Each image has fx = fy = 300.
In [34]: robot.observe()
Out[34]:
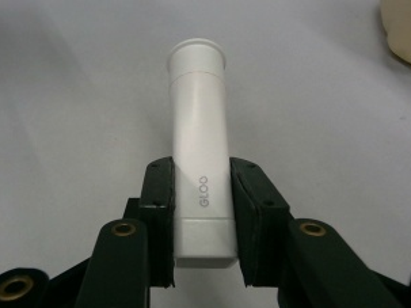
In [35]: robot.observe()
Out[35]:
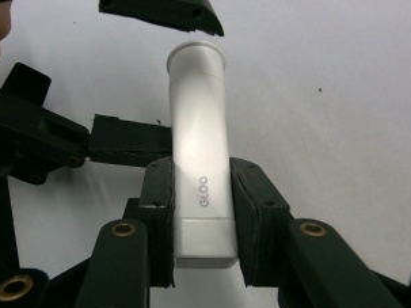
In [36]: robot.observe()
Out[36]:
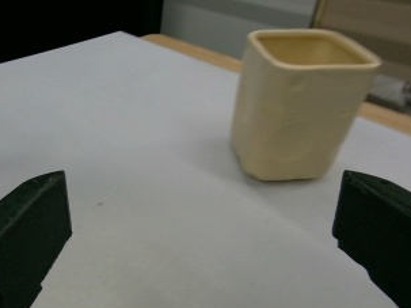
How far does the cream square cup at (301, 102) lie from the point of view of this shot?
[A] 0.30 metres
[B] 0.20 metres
[B] 0.20 metres
